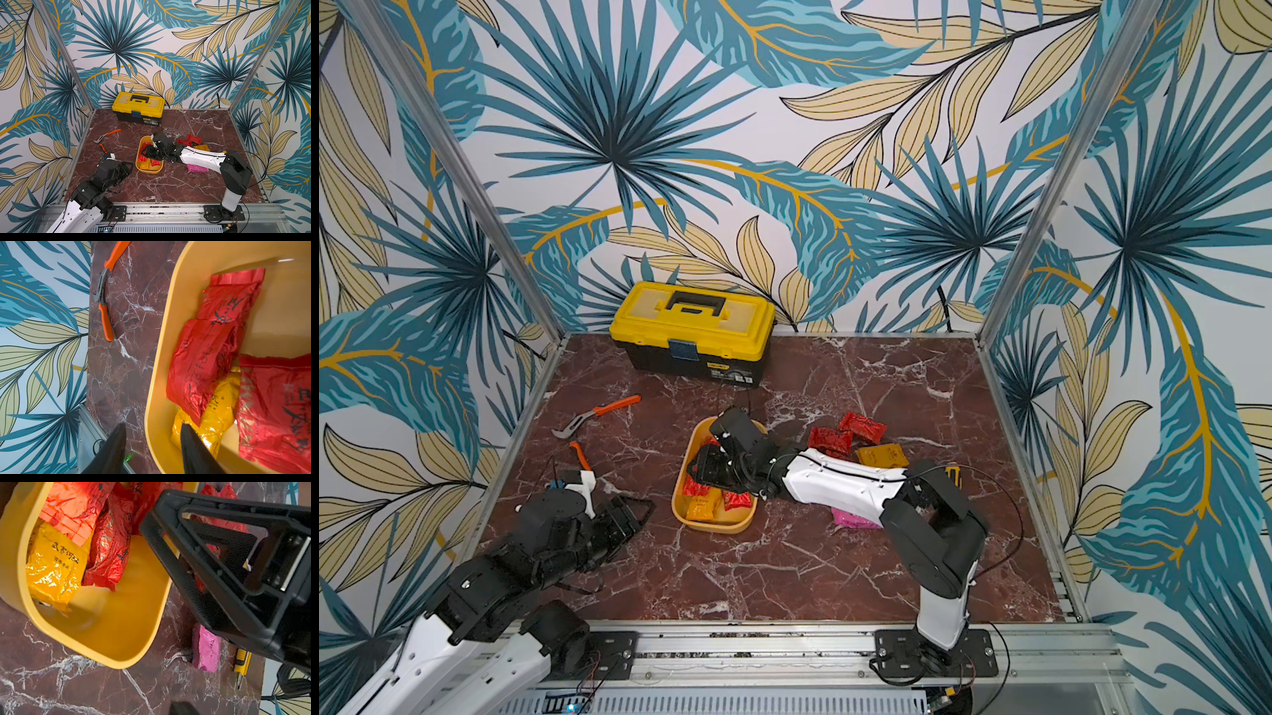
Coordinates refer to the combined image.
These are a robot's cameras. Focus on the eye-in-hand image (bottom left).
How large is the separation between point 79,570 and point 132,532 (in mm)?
95

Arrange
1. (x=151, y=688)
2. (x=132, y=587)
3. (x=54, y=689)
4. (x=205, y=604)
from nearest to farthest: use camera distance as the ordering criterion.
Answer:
1. (x=205, y=604)
2. (x=54, y=689)
3. (x=132, y=587)
4. (x=151, y=688)

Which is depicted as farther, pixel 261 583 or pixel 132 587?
pixel 132 587

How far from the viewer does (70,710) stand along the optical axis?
0.315 m

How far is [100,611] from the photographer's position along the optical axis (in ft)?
1.042

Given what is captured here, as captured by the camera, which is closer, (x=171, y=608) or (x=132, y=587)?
(x=132, y=587)

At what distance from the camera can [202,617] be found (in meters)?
0.229

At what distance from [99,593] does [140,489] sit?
108 mm

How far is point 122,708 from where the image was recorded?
0.384 metres

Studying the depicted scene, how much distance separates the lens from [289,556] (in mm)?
170

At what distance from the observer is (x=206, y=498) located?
17.7 cm

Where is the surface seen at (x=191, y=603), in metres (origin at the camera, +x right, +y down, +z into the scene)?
(0.021, 0.001, 0.228)

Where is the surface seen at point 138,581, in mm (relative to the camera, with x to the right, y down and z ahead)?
(-19, -16, 318)

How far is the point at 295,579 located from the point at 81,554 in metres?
0.142

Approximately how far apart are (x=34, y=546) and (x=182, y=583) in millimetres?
103

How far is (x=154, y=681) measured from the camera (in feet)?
1.423

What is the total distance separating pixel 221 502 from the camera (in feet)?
0.580

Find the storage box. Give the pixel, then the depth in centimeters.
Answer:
(10, 567), 17.8 centimeters
